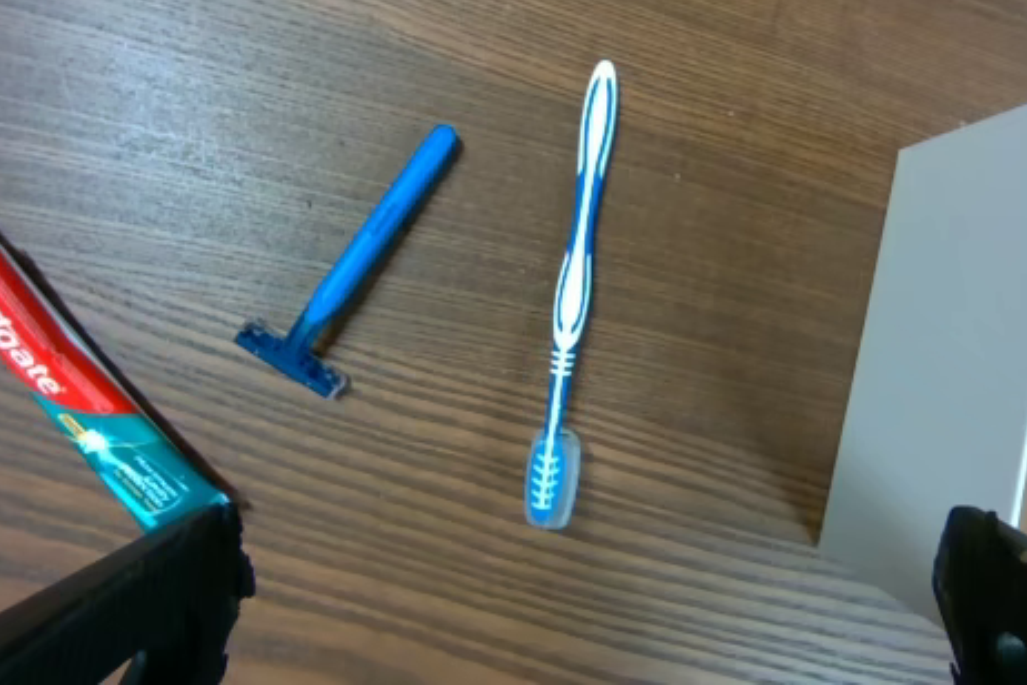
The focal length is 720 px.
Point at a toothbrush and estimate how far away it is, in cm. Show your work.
Position in the image: (552, 474)
Edges: (546, 528), (604, 60)
Size in the image = √((604 − 546)² + (528 − 60)²) = 472 px
Real size ≈ 18.7 cm
Depth = focal length × real size / size in the image = 720 × 18.7 / 472 = 28.5 cm
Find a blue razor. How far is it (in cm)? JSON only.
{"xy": [285, 352], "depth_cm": 26.4}
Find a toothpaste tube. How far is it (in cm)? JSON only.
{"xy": [136, 461], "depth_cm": 25.2}
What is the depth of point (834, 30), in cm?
32.3
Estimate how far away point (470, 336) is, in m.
0.289
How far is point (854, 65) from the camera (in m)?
0.324
